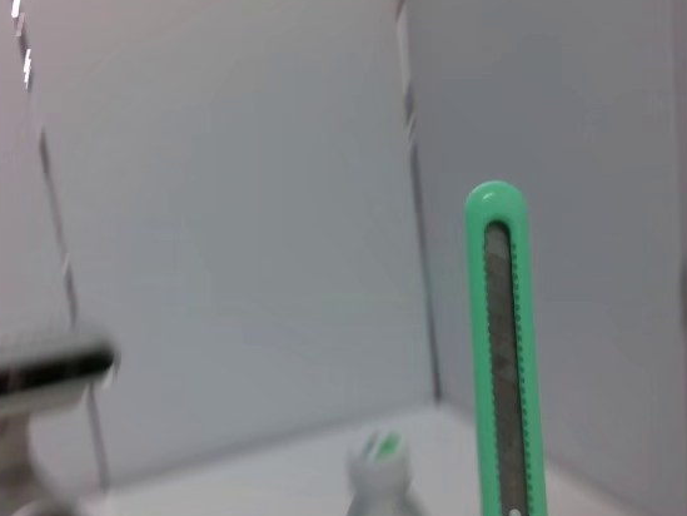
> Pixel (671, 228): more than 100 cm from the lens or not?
no
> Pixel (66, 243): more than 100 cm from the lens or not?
no
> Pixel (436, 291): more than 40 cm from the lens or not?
yes
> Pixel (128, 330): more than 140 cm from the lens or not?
no
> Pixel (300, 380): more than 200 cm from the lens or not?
no
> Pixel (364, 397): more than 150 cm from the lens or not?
no
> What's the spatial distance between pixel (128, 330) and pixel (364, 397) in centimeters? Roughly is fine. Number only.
30
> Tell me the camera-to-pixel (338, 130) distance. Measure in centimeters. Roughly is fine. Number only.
88
